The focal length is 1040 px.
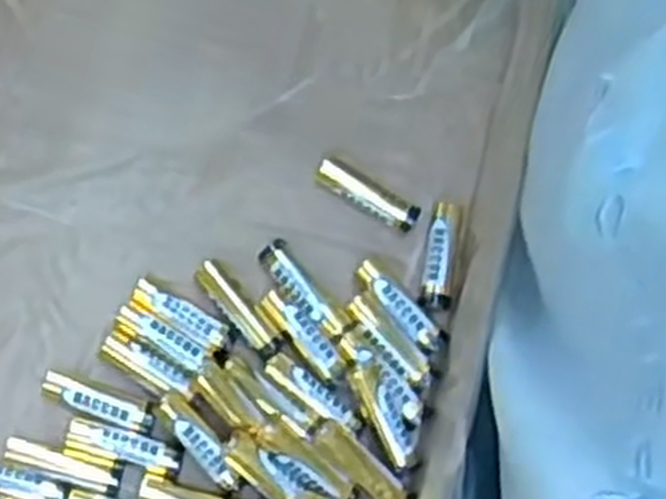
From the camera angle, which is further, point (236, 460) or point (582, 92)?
point (236, 460)

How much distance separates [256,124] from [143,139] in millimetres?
53

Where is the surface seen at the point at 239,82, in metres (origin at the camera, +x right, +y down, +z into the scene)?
(-0.044, -0.078, 0.485)

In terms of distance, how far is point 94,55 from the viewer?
477 millimetres

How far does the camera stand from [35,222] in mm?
449

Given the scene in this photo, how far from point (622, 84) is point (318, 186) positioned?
0.567 ft

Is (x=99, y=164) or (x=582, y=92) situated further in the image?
(x=99, y=164)

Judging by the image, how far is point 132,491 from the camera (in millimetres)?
424

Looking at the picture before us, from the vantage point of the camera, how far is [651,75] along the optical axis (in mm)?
316

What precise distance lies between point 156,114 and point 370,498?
0.194 metres

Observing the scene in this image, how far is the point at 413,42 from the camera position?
508 mm

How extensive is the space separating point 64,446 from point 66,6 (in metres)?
0.207

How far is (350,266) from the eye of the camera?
0.472 meters

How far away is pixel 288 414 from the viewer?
0.439 m

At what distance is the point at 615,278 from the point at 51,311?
0.768ft

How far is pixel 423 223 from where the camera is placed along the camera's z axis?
48.0 centimetres

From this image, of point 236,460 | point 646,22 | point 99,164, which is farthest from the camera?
point 99,164

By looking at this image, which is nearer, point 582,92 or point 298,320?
point 582,92

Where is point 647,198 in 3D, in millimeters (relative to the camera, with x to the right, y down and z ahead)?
(89, -15, 315)

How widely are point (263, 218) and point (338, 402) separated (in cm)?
8.9

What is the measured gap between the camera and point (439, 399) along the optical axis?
45.1 centimetres

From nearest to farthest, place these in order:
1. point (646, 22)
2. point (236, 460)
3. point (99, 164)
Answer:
point (646, 22), point (236, 460), point (99, 164)

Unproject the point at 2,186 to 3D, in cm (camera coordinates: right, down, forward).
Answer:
(-14.7, -2.8, 44.9)
